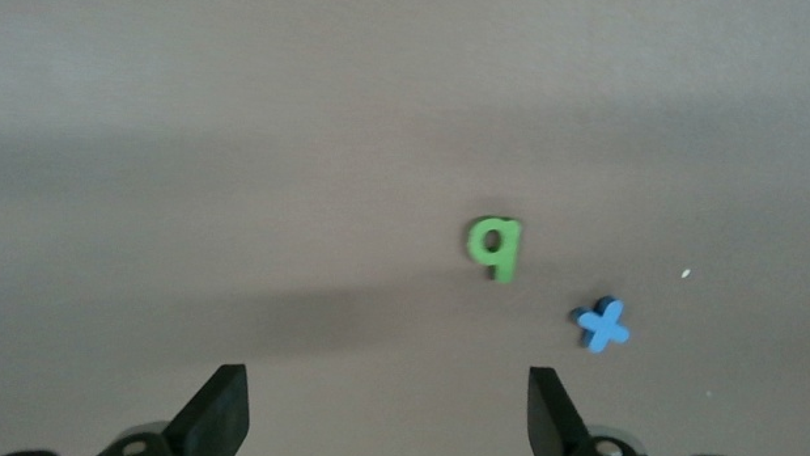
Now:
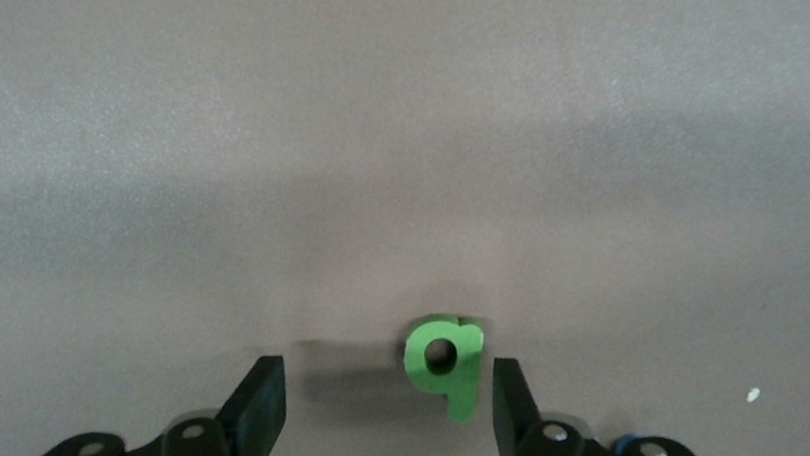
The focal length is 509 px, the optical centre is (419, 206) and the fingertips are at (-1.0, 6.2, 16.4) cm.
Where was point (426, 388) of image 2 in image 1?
[481, 260]
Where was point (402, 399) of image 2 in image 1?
[462, 267]
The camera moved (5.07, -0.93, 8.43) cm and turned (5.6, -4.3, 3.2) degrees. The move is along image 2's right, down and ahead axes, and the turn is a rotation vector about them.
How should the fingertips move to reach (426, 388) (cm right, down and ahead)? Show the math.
Match in image 1: (481, 260)
Lens distortion: small
With the camera's turn undone = (481, 260) rotated by (-5.6, 4.3, -3.2) degrees = (526, 307)
Parallax in x = 526 - 426 = 100 px
Pixels from centre = 526 - 419 = 107 px
Depth = (focal length · move right - pixels from centre · move ahead) / parallax = (509 · 5.07 - 107 · 8.43) / 100 = (2580.63 - 902.01) / 100 = 1678.62 / 100 = 16.8 cm
Right of the camera = (x - centre x) · depth / focal length = (426 - 419) · 16.8 / 509 = 0.2 cm
Down from the camera = (y - centre y) · depth / focal length = (388 - 206) · 16.8 / 509 = 6.0 cm
From the fingertips = (right, down, depth) - fingertips = (0.2, 6.0, 16.8) - (-1.0, 6.2, 16.4) = (1.2, -0.2, 0.4) cm
Would the fingertips close on that exact spot? yes
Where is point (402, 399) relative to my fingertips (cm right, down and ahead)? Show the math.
Match in image 1: (462, 267)
Lens distortion: small
With the camera's turn undone = (462, 267) rotated by (-5.6, 4.3, -3.2) degrees = (507, 315)
Parallax in x = 507 - 402 = 105 px
Pixels from centre = 507 - 419 = 88 px
Depth = (focal length · move right - pixels from centre · move ahead) / parallax = (509 · 5.07 - 88 · 8.43) / 105 = (2580.63 - 741.84) / 105 = 1838.79 / 105 = 17.5 cm
Right of the camera = (x - centre x) · depth / focal length = (402 - 419) · 17.5 / 509 = -0.6 cm
Down from the camera = (y - centre y) · depth / focal length = (399 - 206) · 17.5 / 509 = 6.6 cm
From the fingertips = (right, down, depth) - fingertips = (-0.6, 6.6, 17.5) - (-1.0, 6.2, 16.4) = (0.4, 0.4, 1.1) cm
Would the fingertips close on that exact spot? maybe
